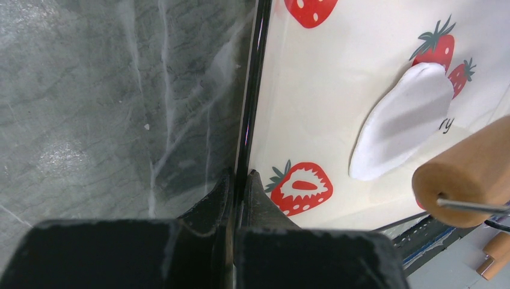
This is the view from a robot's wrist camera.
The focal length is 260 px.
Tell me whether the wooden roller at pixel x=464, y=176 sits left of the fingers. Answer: No.
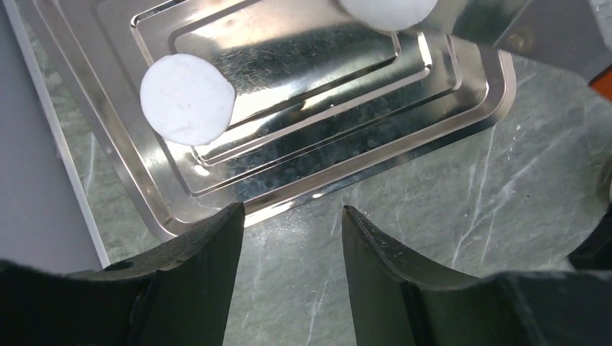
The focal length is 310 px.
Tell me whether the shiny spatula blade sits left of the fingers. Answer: No.
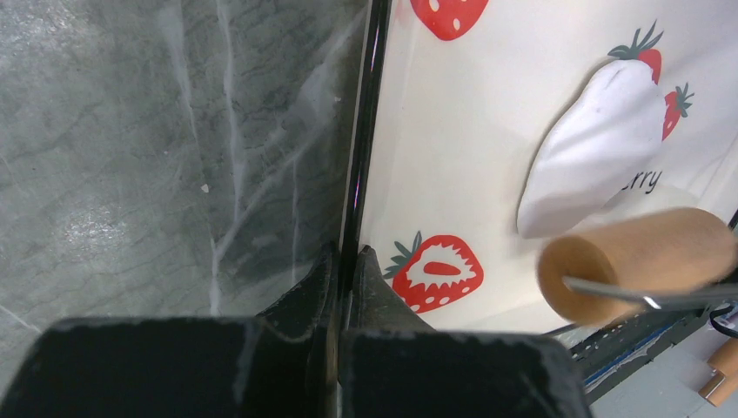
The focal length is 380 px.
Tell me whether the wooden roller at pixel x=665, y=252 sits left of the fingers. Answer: No.
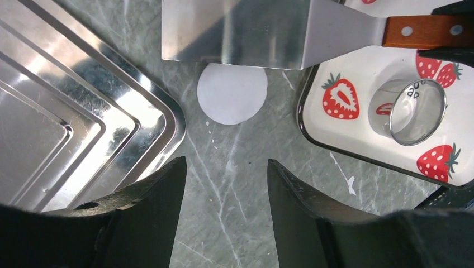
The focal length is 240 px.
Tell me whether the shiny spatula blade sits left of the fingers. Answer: No.
